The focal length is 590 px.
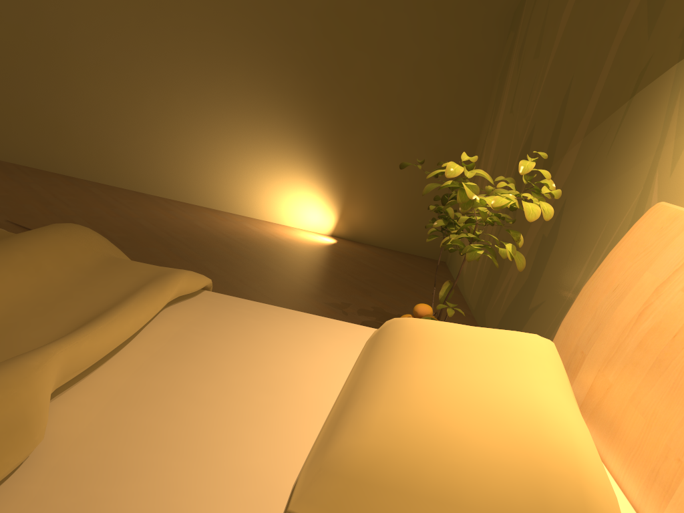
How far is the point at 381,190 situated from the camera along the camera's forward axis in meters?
4.36

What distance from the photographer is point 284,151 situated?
14.2 feet

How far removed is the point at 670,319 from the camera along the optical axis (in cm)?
118

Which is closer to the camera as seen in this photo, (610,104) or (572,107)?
(610,104)

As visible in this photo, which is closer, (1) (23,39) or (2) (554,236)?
(2) (554,236)

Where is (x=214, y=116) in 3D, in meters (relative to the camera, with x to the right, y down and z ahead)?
(-0.92, -1.01, 4.28)

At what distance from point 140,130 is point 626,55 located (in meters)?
3.36

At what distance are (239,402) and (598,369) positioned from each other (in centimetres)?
80

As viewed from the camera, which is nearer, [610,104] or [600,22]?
[610,104]

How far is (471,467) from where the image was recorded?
0.82 meters

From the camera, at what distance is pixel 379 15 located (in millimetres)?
4075

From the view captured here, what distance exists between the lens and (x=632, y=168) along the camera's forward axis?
71.5 inches

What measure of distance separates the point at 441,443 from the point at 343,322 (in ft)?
2.59

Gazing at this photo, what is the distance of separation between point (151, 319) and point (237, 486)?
1.97 ft

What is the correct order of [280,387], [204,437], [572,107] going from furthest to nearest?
[572,107]
[280,387]
[204,437]

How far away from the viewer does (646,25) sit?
6.38ft

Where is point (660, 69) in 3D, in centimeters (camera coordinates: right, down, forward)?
(96, -56, 178)

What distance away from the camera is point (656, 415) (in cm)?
109

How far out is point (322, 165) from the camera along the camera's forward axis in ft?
14.2

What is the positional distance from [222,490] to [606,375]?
87 centimetres

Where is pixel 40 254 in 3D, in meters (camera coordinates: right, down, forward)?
(-0.69, -0.01, 1.36)

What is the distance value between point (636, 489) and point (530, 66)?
2.71 m

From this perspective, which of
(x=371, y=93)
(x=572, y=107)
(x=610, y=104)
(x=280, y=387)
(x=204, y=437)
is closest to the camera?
(x=204, y=437)
